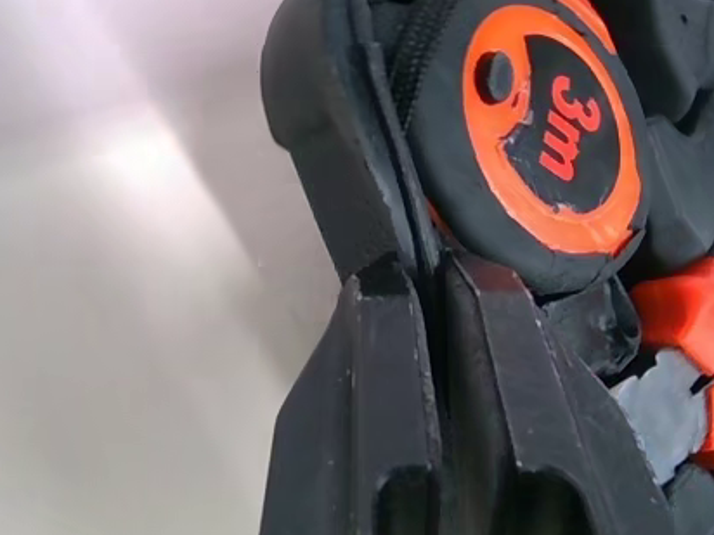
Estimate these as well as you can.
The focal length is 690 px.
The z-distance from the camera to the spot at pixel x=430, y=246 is 9.4 centimeters.
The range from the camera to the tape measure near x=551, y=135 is 11.5 centimeters.
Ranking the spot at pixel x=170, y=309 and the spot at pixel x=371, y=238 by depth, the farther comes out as the spot at pixel x=170, y=309.
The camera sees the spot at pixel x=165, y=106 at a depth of 14.1 centimeters.
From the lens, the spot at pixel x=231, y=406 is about 12.0 centimeters away.
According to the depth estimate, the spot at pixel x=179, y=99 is 14.3 centimeters from the camera.
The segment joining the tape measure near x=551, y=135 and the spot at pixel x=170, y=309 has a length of 7.3 centimeters.
